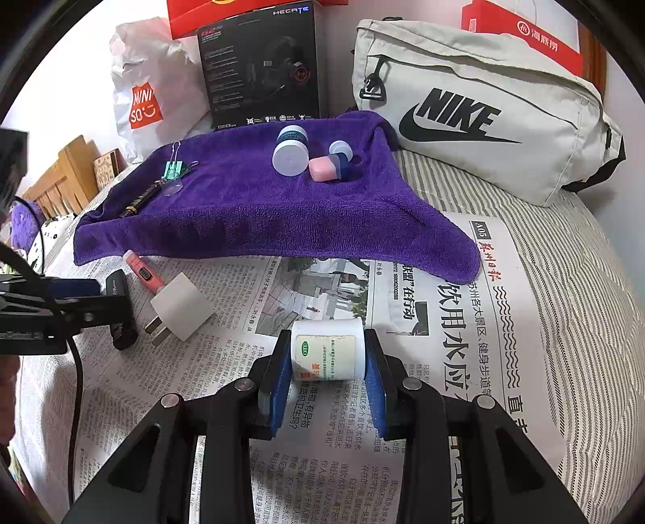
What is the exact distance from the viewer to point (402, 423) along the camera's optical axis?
0.211 feet

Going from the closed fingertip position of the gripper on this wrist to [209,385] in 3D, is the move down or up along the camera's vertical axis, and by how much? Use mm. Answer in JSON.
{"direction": "down", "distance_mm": 22}

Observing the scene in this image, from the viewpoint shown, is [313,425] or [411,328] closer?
[313,425]

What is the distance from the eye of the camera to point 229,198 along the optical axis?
218 millimetres

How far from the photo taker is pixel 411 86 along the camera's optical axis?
216mm

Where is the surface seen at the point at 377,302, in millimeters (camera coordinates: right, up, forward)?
(29, -17, 142)

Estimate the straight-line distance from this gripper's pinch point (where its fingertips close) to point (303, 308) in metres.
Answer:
0.026

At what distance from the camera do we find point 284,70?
294mm

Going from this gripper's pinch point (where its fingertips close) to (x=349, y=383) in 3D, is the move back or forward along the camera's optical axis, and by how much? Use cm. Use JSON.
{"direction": "back", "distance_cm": 1.9}

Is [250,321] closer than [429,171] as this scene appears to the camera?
Yes

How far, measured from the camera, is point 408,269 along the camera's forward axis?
155 mm

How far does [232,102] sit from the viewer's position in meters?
0.344

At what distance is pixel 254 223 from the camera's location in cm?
15.1

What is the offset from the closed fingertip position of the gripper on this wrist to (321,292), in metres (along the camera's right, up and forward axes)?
(-0.005, 0.026, 0.020)

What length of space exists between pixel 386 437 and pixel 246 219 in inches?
5.54

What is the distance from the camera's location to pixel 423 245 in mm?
143

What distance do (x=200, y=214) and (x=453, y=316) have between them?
17.4 cm

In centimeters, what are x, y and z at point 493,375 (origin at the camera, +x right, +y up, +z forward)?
(8.9, -5.5, 10.4)

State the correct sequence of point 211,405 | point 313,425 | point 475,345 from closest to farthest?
1. point 211,405
2. point 313,425
3. point 475,345

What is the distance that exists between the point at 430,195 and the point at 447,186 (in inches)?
1.37

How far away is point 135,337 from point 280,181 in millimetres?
188

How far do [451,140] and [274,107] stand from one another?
0.294m

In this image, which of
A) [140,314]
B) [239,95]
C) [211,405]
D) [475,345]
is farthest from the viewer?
[239,95]

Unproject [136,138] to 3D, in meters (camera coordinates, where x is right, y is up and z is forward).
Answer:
(-0.371, 0.263, 0.318)

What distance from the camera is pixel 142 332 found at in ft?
0.429

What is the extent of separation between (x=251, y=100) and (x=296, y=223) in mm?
350

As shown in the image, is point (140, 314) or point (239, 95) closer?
point (140, 314)
